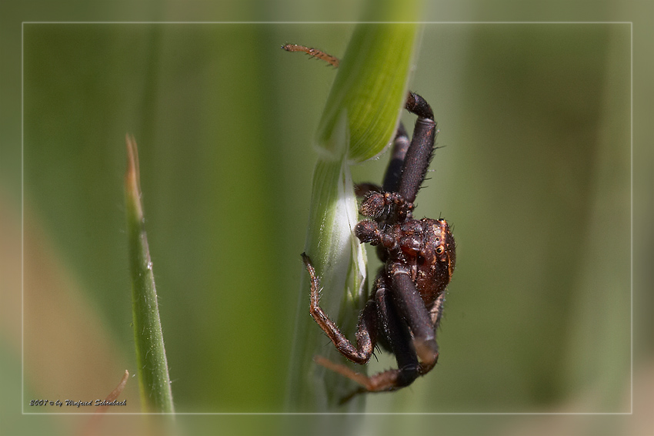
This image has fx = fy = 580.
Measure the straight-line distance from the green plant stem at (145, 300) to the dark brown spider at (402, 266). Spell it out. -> one centimetre
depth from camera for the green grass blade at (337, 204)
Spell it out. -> two centimetres
